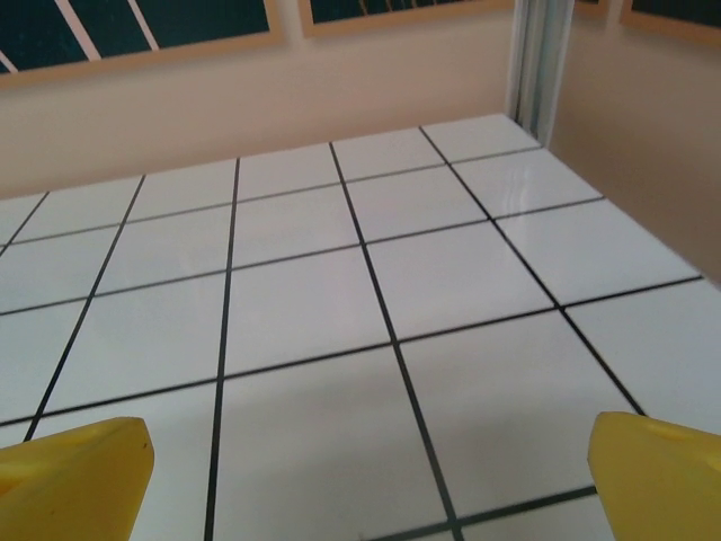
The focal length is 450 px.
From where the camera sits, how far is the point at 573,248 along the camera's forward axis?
0.302 metres

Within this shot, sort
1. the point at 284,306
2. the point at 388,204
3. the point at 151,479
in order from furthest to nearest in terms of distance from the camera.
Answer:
the point at 388,204 → the point at 284,306 → the point at 151,479

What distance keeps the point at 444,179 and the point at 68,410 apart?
0.321 m

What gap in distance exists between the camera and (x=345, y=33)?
438mm

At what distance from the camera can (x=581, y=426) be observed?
0.203 meters

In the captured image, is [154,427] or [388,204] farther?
[388,204]

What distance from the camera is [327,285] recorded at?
29.8 cm

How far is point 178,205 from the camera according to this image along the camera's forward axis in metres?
0.407

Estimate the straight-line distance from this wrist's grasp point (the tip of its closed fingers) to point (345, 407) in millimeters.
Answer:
136

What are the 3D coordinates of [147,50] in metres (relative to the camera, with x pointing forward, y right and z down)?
(0.413, -0.200, -0.211)

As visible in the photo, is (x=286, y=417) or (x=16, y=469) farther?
(x=286, y=417)

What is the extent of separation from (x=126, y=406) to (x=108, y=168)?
329 mm

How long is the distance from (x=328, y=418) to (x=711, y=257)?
0.301 meters

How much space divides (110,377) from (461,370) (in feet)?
0.654

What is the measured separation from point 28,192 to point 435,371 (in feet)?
1.570

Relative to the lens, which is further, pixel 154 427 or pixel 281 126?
pixel 281 126

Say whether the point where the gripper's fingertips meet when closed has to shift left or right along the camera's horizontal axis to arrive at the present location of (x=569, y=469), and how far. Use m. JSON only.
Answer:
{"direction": "right", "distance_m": 0.088}

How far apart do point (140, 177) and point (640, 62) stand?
0.477 meters

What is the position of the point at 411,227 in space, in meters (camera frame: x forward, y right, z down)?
(0.341, 0.039, -0.037)

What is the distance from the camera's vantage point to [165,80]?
1.415ft

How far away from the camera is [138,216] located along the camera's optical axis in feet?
1.311

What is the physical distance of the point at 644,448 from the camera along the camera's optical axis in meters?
0.076

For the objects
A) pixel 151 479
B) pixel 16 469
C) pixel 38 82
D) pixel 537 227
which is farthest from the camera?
pixel 38 82

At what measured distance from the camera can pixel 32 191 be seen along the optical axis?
0.470 metres

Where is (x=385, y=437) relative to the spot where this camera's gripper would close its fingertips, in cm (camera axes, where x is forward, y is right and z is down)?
(11.6, 1.0, 4.2)

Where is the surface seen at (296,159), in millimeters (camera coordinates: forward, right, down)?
(456, -65, -118)

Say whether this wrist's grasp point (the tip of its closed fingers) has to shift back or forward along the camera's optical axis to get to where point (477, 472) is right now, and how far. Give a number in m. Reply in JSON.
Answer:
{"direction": "forward", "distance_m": 0.099}
